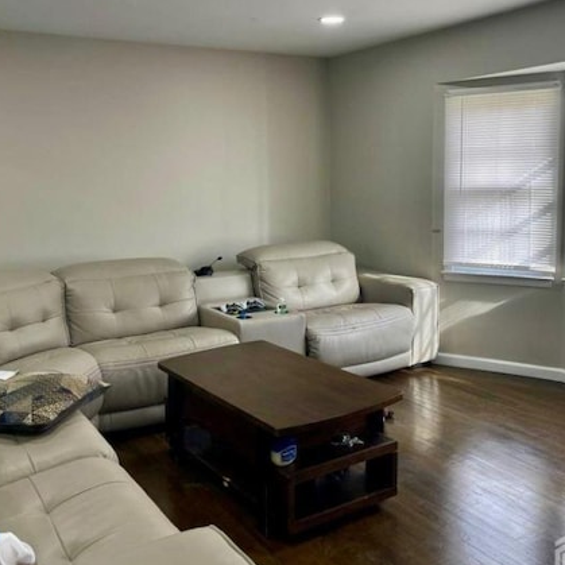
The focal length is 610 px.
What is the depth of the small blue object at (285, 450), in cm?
233.8
